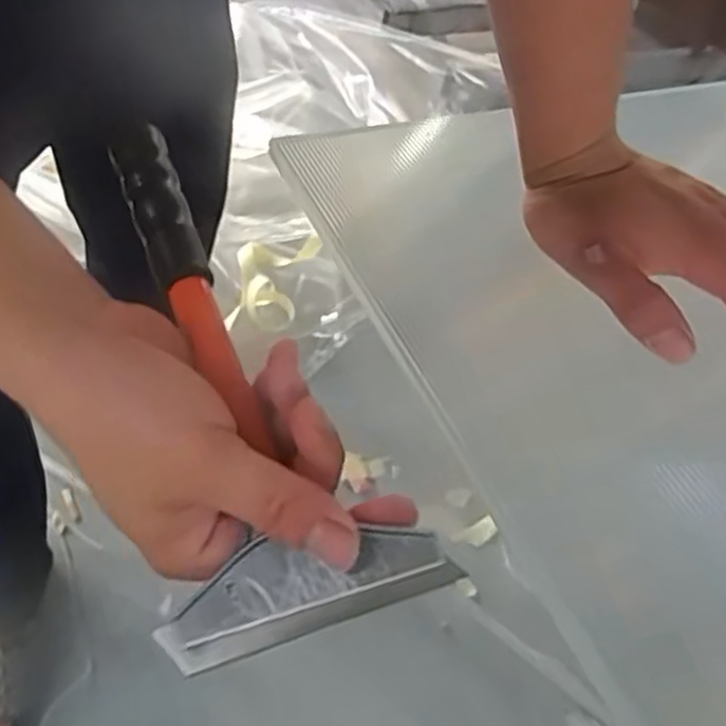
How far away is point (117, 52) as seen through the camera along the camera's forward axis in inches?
21.43

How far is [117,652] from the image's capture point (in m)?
0.914

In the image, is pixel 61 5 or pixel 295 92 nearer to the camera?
pixel 61 5

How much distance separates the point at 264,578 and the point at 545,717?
812 millimetres

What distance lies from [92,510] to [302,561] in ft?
2.668

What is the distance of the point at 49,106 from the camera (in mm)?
535

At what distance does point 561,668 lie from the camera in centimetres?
100.6

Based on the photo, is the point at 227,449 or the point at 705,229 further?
the point at 705,229

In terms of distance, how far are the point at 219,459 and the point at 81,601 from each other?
773 mm

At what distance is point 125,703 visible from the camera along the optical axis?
888 mm

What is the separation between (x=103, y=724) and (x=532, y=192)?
0.773 m

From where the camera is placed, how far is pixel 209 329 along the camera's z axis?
1.040ft

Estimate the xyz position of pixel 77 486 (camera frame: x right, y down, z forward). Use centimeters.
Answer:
(-39.1, 16.2, 101.5)

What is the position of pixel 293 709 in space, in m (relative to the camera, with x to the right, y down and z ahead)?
(-0.088, 0.381, 0.928)

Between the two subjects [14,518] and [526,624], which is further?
[526,624]

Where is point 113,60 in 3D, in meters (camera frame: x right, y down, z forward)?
(-0.200, -0.241, 0.546)

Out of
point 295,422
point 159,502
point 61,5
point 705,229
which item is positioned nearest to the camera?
point 159,502

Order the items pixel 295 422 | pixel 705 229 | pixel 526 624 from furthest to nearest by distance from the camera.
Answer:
pixel 526 624 → pixel 705 229 → pixel 295 422

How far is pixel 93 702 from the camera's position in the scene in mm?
879

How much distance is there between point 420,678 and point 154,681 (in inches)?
12.25

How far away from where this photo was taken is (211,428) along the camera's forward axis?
0.256 m

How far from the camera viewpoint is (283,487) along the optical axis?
10.31 inches

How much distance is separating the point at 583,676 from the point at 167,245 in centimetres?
85.0
